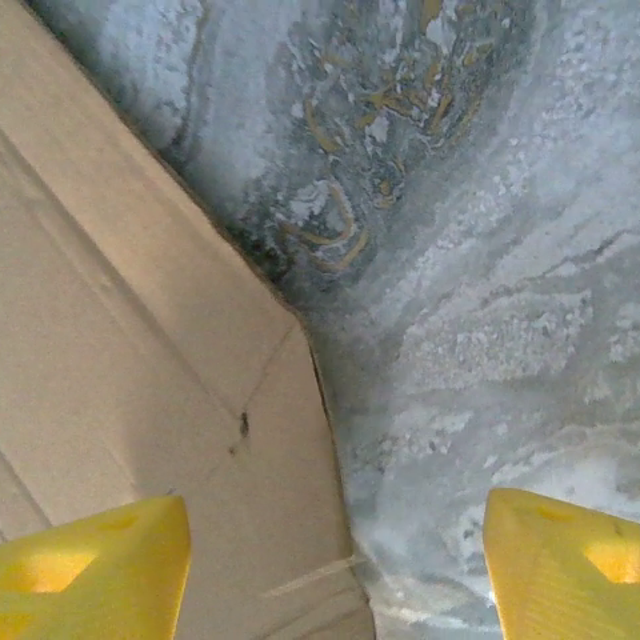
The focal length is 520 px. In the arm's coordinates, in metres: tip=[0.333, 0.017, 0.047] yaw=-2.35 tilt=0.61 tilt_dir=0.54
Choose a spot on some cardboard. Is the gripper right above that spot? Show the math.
Cardboard: at (99, 359)
Going straight down, the gripper lands at: (420, 434)
Error right in the image ~ -0.124 m
Error up in the image ~ -0.005 m, after correcting for the viewing angle (in raw pixels, the point is above the landing spot)
Image right, in the arm's axes = (cos(yaw), sin(yaw)) = (cos(-2.35), sin(-2.35)) = (-0.703, -0.711)
Image up, in the arm's axes = (-sin(yaw), cos(yaw)) = (0.711, -0.703)
Move = error right * image right + error up * image up = -0.124 * (-0.703, -0.711) + (-0.005) * (0.711, -0.703) = (0.084, 0.092) m
Goal = tip + move = (0.333, 0.017) + (0.084, 0.092) = (0.417, 0.109) m
Distance to move = sqrt(0.084**2 + 0.092**2) = 0.125 m
Lined up (within 0.02 m)? 0.125 >= 0.02, so no
